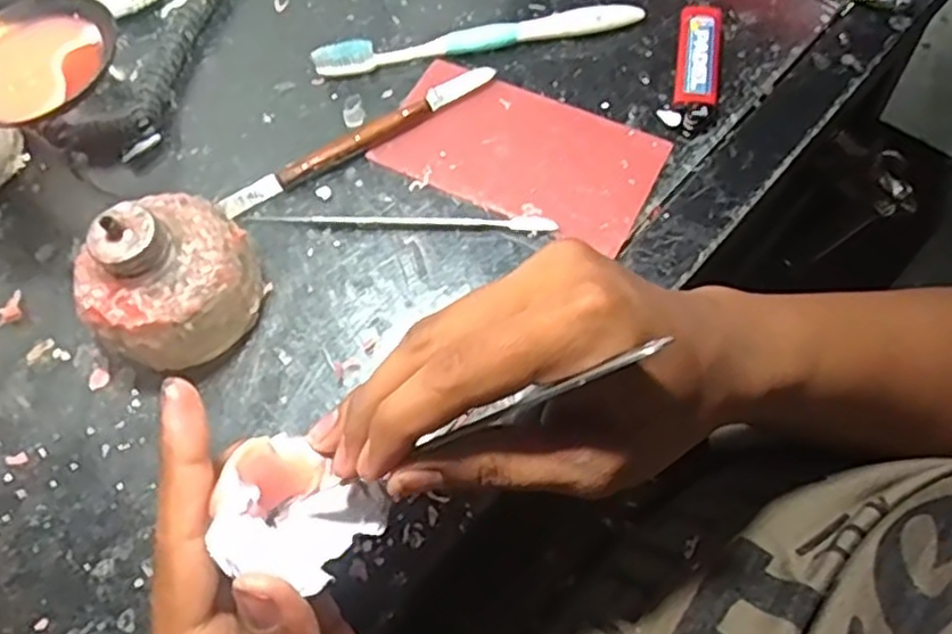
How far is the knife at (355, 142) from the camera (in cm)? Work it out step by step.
Edge pixels: (224, 212), (494, 68)
Actual span parallel to the image plane ≈ 16.4 cm
Apparent span = √((494 - 224)² + (212 - 68)²) = 306 px
Focal length ≈ 780 px
Distance from the camera = focal length × actual span / apparent span = 780 × 16.4 / 306 = 41.8 cm
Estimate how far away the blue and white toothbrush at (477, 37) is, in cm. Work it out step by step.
Edge pixels: (312, 64), (641, 7)
Actual span parallel to the image plane ≈ 19.0 cm
Apparent span = √((641 - 312)² + (64 - 7)²) = 334 px
Distance from the camera = focal length × actual span / apparent span = 780 × 19.0 / 334 = 44.4 cm
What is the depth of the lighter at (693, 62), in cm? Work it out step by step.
Edge pixels: (713, 6), (683, 134)
Actual span parallel to the image plane ≈ 7.2 cm
Apparent span = √((713 - 683)² + (134 - 6)²) = 131 px
Distance from the camera = focal length × actual span / apparent span = 780 × 7.2 / 131 = 42.9 cm
